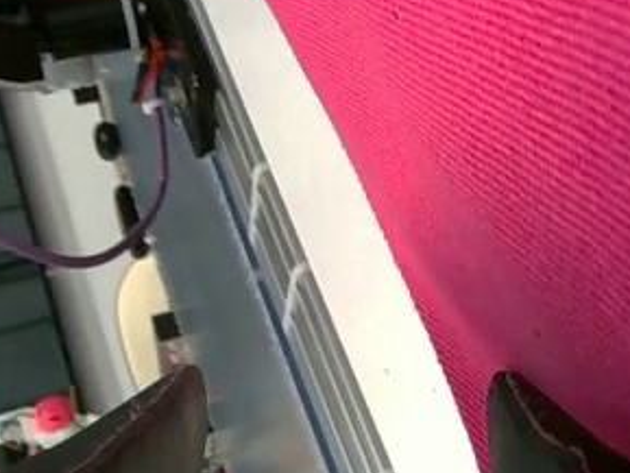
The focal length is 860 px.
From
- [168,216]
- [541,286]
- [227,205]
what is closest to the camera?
[541,286]

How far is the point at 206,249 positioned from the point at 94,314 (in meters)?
1.871

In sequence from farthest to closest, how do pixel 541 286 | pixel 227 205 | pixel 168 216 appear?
pixel 168 216 > pixel 227 205 > pixel 541 286

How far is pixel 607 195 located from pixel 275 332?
0.332 m

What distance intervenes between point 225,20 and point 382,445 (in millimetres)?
182

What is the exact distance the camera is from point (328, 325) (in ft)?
1.091

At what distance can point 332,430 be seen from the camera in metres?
0.368

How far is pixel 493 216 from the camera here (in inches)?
5.21

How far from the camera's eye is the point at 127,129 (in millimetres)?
890

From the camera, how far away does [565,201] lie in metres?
0.113

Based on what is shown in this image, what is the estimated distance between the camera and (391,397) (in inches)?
10.72

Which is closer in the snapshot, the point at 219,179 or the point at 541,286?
the point at 541,286

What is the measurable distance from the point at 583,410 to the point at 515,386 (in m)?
0.011

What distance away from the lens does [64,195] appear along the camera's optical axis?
2.453 meters

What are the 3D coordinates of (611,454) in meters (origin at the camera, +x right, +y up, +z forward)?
(0.036, -0.027, 0.100)

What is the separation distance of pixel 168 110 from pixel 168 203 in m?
0.174

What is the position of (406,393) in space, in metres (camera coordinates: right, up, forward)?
(0.028, -0.048, 0.257)

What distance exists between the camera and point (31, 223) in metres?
2.425

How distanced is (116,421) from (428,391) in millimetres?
137

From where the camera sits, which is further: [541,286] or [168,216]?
[168,216]

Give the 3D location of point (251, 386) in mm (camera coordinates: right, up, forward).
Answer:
(-39, -96, 541)

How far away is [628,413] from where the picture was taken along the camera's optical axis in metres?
0.113
